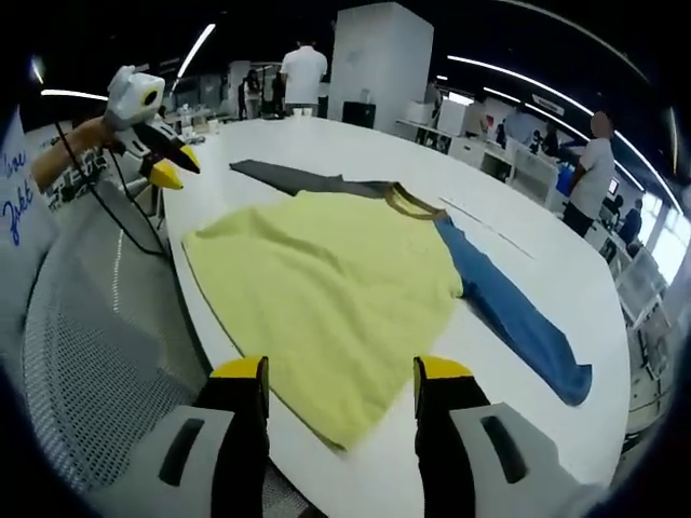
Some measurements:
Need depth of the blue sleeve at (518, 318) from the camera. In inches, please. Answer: The range from the camera to the blue sleeve at (518, 318) is 9.7 inches.
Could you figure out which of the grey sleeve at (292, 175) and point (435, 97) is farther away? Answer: Between the grey sleeve at (292, 175) and point (435, 97), the greater distance from the camera belongs to point (435, 97).
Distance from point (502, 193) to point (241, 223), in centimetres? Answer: Point (241, 223) and point (502, 193) sit about 86.7 centimetres from each other.
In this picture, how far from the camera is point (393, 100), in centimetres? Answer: Along the camera's viewing axis, point (393, 100) is 244.6 centimetres out.
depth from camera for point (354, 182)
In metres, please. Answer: The distance from the camera to point (354, 182) is 0.511 metres.
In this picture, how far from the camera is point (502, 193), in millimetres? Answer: Point (502, 193) has a depth from the camera of 685 millimetres.
